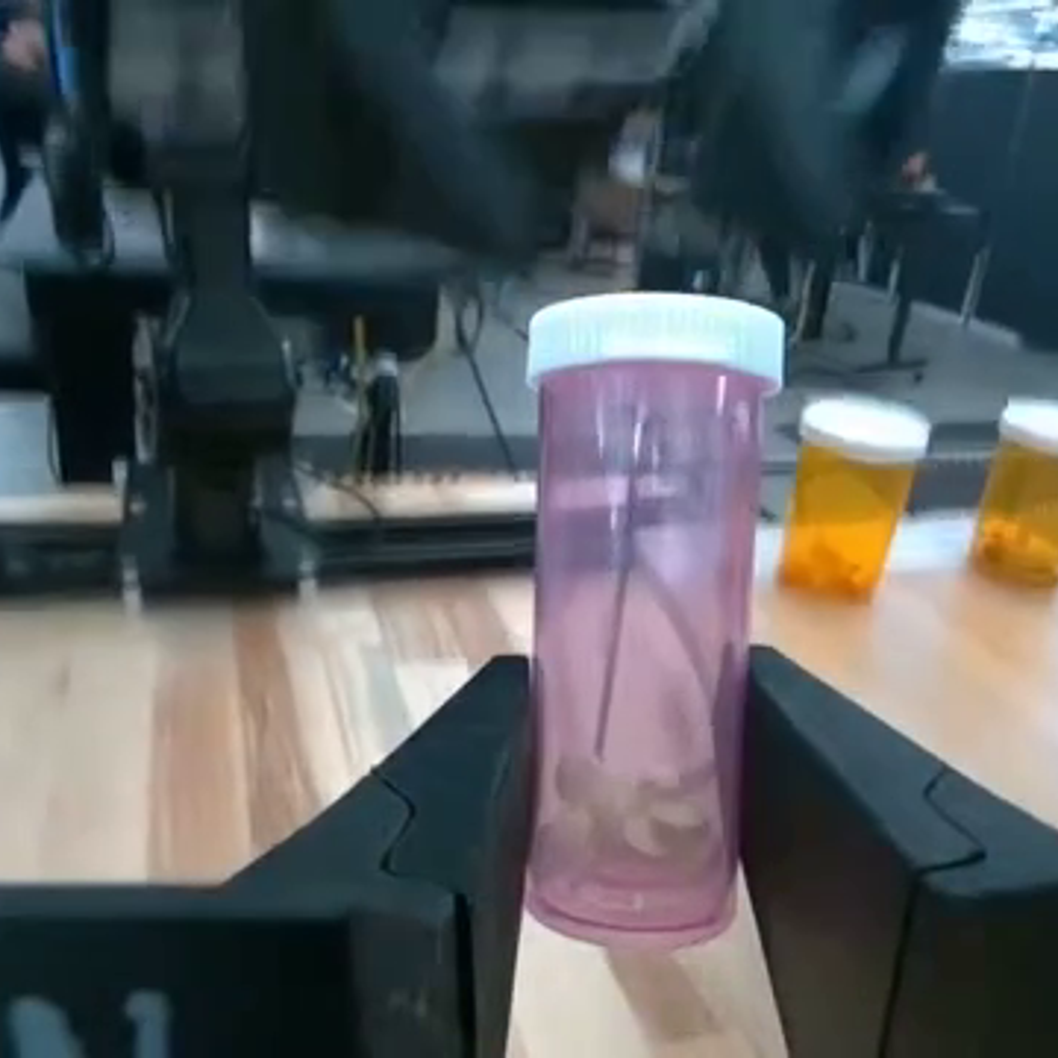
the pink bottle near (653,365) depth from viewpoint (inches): 3.7
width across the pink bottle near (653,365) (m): 0.021
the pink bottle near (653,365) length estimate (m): 0.065
